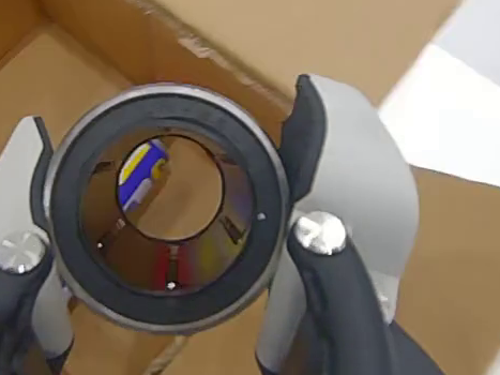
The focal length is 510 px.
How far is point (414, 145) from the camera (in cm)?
45.4
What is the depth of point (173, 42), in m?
0.334
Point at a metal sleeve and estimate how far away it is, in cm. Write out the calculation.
Position in the image: (170, 309)
Edge pixels: (169, 83), (169, 333)
Size in pixels = 333 − 83 = 250 px
True size ≈ 4.9 cm
Distance from the camera = focal length × true size ÷ size in pixels = 510 × 4.9 ÷ 250 = 10.0 cm
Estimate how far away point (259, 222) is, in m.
0.100
